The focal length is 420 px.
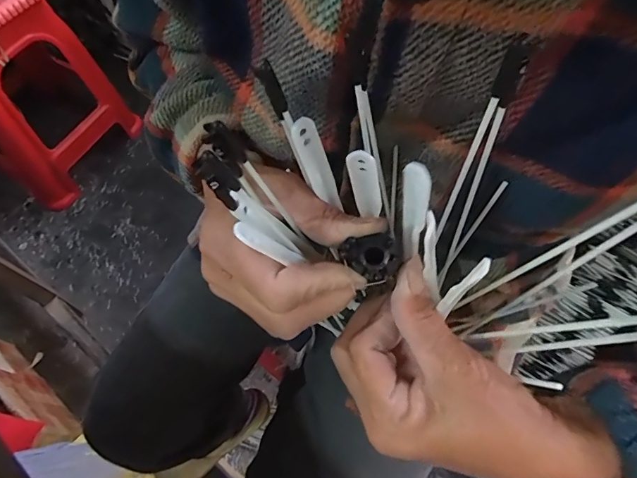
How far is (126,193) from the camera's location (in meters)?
1.252

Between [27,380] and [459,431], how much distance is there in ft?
3.552

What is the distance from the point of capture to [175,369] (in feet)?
1.285

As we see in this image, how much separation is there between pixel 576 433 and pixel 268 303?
144 mm

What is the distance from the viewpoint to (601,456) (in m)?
0.191

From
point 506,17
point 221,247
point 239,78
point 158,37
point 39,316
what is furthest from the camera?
point 39,316

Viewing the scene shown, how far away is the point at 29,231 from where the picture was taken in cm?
120.5

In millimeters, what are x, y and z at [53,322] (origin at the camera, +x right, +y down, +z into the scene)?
(-724, 228, 1080)

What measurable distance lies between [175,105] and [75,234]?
111.0 cm

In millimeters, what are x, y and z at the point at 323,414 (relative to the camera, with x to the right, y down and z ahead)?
(3, 170, 415)

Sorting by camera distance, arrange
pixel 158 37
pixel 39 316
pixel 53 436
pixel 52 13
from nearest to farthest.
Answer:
pixel 158 37
pixel 53 436
pixel 52 13
pixel 39 316

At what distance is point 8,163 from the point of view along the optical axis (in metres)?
1.188

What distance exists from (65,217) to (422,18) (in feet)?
4.378

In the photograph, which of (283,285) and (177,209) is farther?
(177,209)

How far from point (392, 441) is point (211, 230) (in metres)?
0.122

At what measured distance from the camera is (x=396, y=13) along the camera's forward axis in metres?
0.161

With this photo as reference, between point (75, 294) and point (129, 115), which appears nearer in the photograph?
point (75, 294)

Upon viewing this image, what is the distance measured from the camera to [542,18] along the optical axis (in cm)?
15.5

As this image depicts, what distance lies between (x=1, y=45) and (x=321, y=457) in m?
1.076

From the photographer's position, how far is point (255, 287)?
17.8 centimetres

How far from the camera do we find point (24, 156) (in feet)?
3.651

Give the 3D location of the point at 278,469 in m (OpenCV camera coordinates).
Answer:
(-0.041, 0.226, 0.414)

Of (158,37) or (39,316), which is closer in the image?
(158,37)
